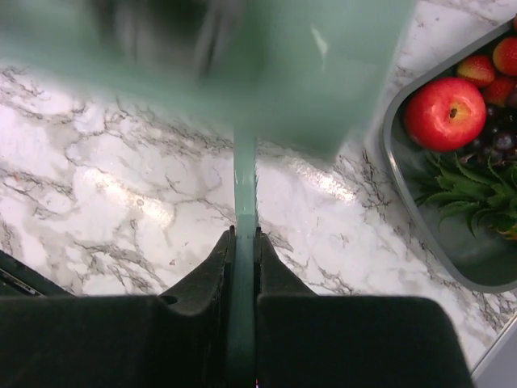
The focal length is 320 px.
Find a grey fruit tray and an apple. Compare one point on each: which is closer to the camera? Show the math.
Grey fruit tray: at (481, 262), depth ≈ 39.1 cm
Apple: at (446, 113), depth ≈ 32.1 cm
Compare the depths: 32.1 < 39.1
Closer to the camera: apple
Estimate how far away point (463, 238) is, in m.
0.396
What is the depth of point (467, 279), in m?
0.346
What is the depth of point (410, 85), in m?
0.324
